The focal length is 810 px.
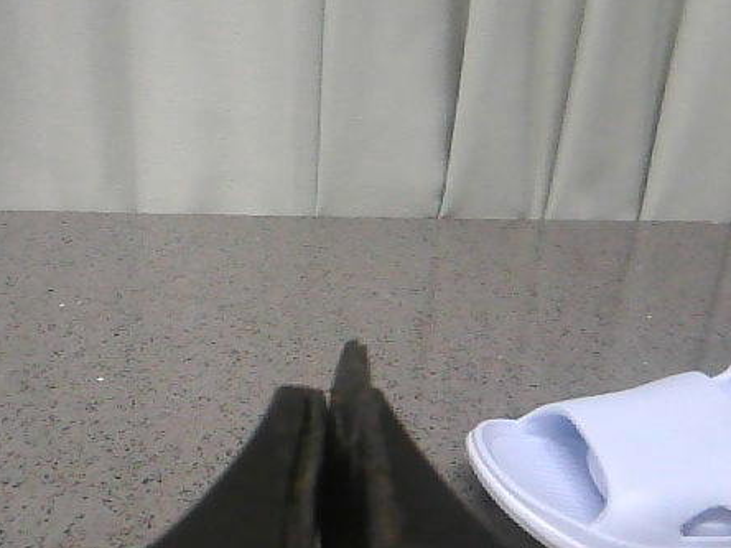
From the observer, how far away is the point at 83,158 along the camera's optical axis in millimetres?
691

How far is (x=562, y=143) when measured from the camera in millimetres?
744

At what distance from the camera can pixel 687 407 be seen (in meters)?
0.387

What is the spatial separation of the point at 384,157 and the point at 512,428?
1.214ft

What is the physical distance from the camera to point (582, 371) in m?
0.520

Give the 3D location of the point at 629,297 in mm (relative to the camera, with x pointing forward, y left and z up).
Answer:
(626, -201, -17)

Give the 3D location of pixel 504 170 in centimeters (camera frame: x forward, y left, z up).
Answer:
(74.5, -12.8, 9.5)

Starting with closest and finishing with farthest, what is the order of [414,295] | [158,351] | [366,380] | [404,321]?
[366,380] < [158,351] < [404,321] < [414,295]

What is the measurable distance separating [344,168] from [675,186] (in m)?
0.318

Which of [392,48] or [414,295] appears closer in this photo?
[414,295]

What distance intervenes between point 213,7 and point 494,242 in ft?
1.012

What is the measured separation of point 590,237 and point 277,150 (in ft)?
0.959

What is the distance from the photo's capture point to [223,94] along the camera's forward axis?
0.683 meters

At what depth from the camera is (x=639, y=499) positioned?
0.350 meters

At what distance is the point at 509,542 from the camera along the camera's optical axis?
0.374 m

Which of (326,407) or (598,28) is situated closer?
(326,407)

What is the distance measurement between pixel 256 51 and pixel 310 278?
202mm

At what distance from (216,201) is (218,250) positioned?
0.087 m

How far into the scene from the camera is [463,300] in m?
0.602

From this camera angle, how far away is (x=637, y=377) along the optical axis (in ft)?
1.694

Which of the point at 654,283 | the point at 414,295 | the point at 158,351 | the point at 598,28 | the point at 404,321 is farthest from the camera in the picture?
the point at 598,28

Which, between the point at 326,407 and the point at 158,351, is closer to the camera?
the point at 326,407

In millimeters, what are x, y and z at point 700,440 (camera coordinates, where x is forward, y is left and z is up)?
(371, -150, -74)
